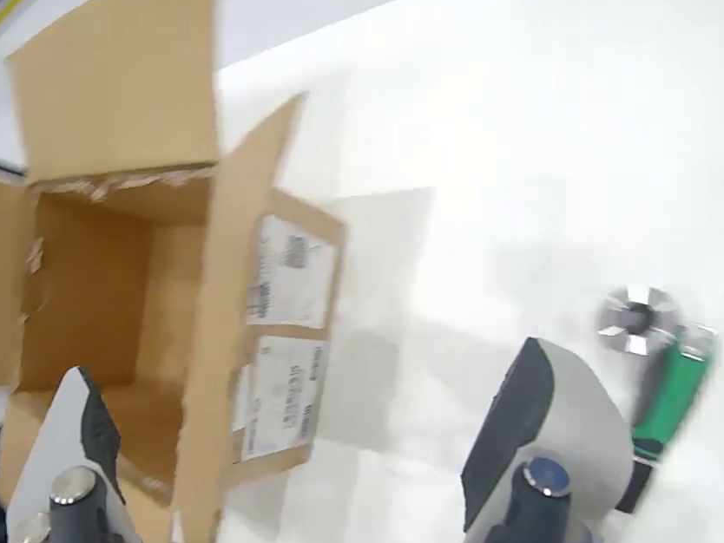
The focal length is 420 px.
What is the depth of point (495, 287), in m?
0.319
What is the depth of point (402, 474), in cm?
36.1
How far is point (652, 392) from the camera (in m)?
0.257
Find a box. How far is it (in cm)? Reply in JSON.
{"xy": [158, 263], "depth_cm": 54.6}
